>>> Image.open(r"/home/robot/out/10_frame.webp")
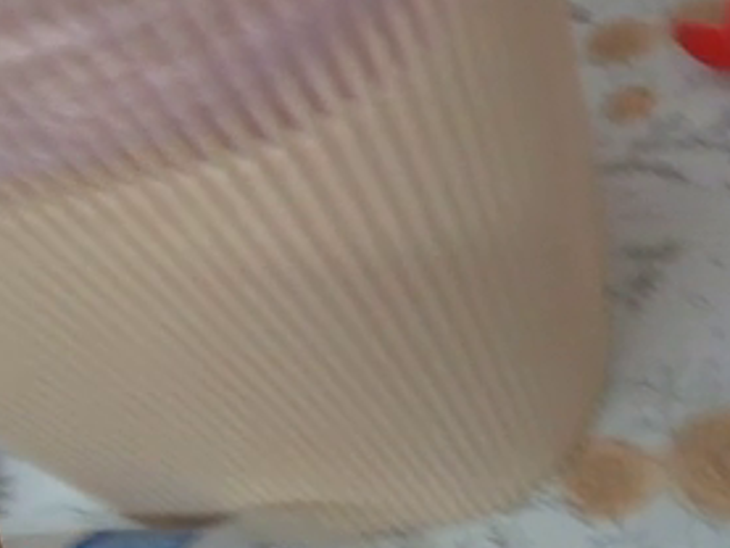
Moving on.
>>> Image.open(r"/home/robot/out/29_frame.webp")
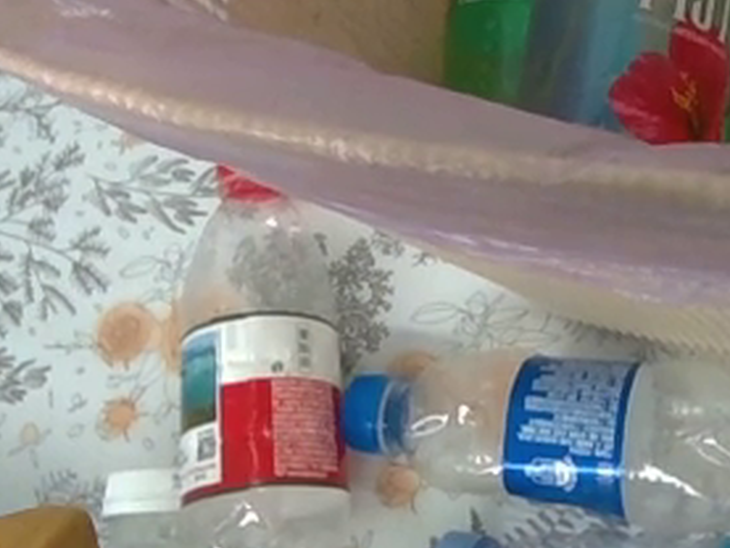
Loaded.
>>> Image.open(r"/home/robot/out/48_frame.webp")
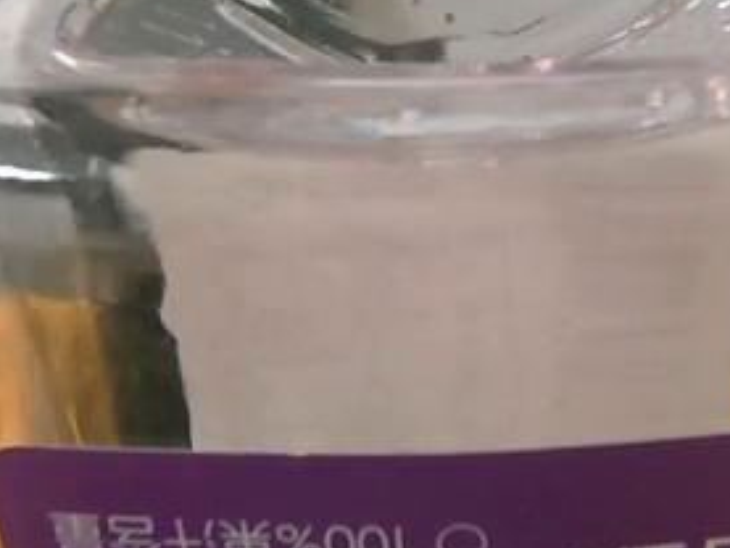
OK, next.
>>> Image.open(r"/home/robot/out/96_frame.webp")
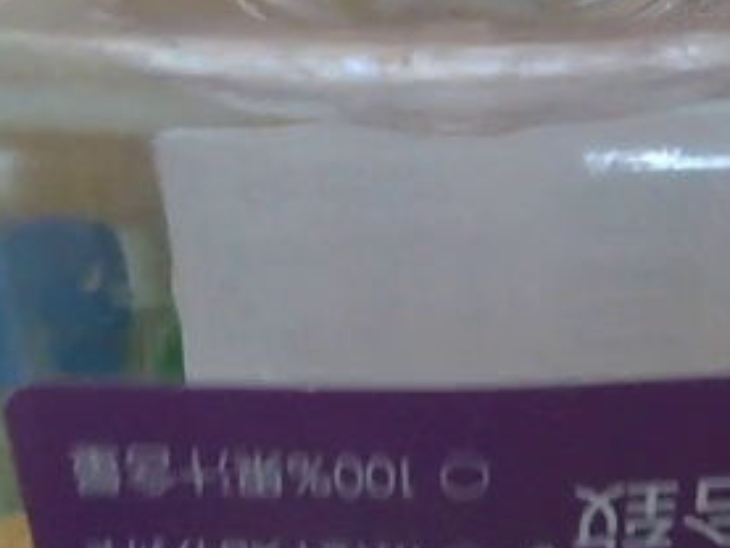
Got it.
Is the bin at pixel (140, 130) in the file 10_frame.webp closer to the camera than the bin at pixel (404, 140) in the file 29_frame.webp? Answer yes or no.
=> no
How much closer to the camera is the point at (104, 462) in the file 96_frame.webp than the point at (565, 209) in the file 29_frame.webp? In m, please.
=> 0.058 meters
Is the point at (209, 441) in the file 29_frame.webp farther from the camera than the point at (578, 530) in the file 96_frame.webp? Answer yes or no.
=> yes
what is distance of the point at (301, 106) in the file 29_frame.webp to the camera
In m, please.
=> 0.126 meters
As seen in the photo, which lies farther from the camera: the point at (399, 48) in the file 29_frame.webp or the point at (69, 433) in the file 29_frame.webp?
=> the point at (69, 433) in the file 29_frame.webp
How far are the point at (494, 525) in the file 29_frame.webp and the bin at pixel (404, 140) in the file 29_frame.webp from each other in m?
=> 0.315 meters
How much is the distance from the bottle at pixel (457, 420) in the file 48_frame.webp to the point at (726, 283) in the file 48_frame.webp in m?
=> 0.018 meters
